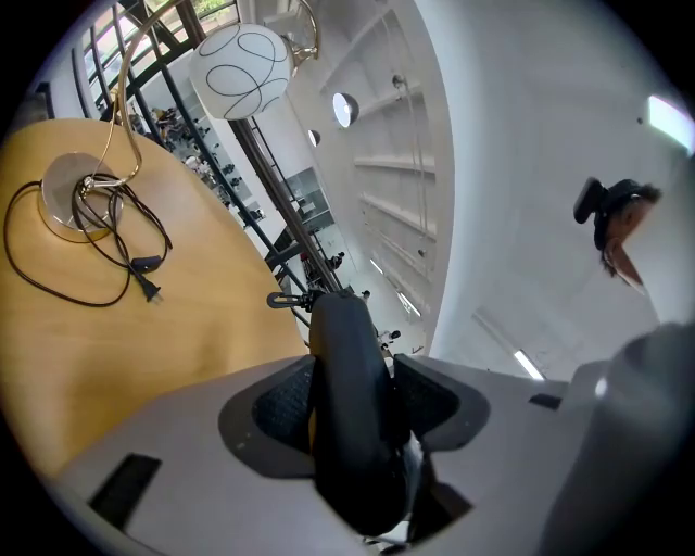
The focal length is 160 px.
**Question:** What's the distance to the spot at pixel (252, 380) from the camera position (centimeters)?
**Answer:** About 5.5 cm.

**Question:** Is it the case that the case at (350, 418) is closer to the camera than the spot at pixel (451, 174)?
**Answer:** Yes.

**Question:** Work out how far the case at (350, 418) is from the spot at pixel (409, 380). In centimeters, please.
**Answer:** About 3.5 cm.

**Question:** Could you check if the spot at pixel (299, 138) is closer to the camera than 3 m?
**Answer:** No.

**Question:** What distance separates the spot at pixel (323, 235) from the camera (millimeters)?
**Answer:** About 6077 mm.

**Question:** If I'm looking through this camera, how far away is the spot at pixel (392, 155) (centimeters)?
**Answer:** About 341.1 cm.

